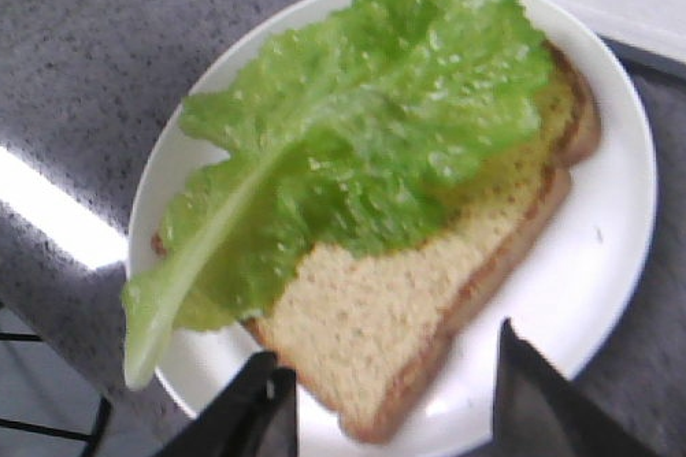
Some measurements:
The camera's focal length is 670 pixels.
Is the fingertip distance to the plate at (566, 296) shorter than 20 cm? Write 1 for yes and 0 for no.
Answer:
1
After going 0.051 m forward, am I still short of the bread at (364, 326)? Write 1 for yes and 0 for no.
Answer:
1
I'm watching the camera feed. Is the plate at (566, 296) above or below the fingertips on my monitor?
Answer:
above
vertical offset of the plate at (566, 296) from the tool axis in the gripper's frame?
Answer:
2.4 cm down
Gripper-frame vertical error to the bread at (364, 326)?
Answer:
3.4 cm down
